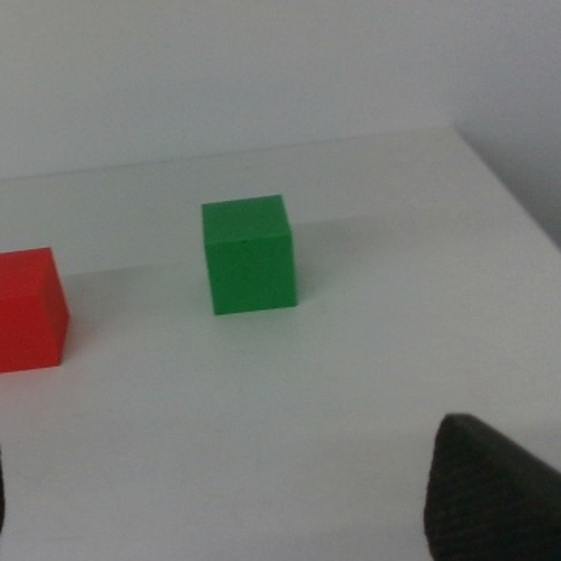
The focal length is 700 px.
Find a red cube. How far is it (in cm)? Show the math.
Pixel: (7, 304)
Endpoints: (0, 254), (15, 370)
Size in pixels = √((15 - 0)² + (370 - 254)²) = 117 px
Physical size ≈ 6.7 cm
Distance = focal length × physical size / size in pixels = 700 × 6.7 / 117 = 40.1 cm
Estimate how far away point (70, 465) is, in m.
0.328
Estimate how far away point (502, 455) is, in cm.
9.9
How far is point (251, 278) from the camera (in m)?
0.397
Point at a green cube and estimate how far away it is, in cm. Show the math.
Pixel: (245, 225)
Endpoints: (243, 200), (255, 309)
Size in pixels = √((255 - 243)² + (309 - 200)²) = 110 px
Physical size ≈ 6.4 cm
Distance = focal length × physical size / size in pixels = 700 × 6.4 / 110 = 40.7 cm
